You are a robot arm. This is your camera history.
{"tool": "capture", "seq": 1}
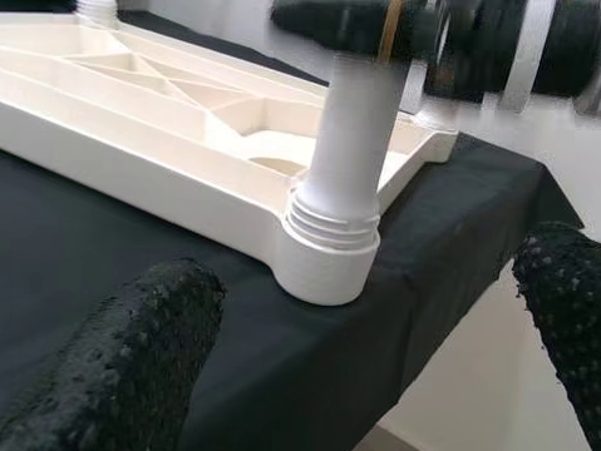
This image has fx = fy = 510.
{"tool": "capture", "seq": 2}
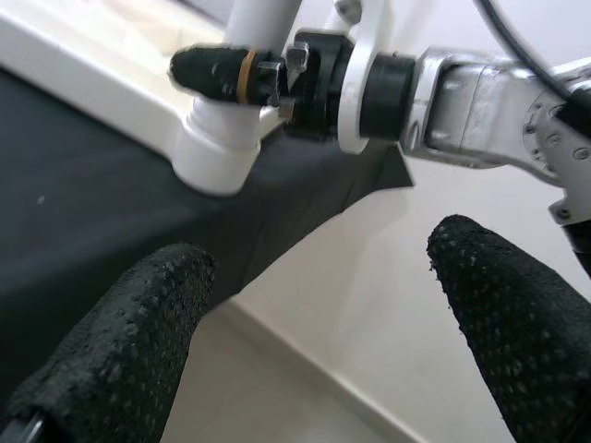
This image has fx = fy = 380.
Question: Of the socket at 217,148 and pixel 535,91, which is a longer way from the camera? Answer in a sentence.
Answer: The socket at 217,148 is further away.

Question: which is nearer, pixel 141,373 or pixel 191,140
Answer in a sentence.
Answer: Pixel 141,373 sits closer.

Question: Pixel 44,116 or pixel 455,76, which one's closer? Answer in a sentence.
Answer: Pretty sure it's pixel 455,76.

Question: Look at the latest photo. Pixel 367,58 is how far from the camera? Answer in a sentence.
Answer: It's 19.9 cm away.

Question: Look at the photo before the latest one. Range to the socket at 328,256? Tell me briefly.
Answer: Estimated at 29.7 cm.

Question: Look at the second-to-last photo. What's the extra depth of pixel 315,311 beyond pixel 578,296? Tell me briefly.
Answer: Roughly 23.5 cm.

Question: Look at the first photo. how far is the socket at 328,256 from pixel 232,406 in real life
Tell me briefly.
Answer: Somewhere around 9.9 cm.

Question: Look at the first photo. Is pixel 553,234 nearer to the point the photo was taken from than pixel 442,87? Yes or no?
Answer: Yes.

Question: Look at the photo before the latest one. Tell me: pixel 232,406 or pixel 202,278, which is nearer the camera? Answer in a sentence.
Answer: Pixel 202,278 is in front.

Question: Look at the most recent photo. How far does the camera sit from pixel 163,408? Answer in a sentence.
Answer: Its depth is about 7.0 cm.

